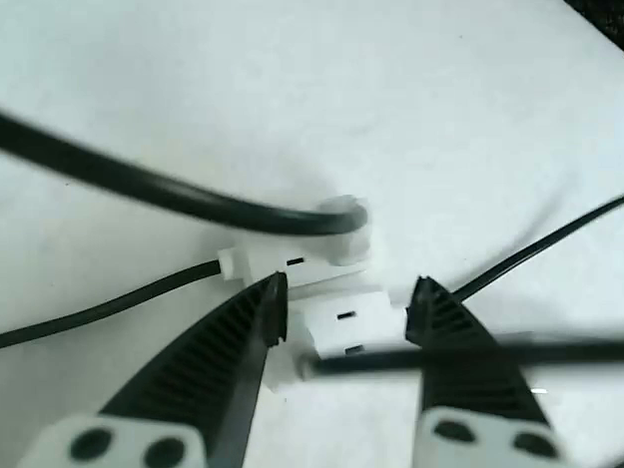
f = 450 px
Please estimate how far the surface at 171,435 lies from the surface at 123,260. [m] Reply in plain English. The distance is about 0.104 m.
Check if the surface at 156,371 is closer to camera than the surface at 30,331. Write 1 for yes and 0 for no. 1
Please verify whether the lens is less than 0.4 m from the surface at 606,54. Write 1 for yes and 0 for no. 1
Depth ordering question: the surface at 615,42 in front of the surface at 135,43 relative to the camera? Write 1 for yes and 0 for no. 0
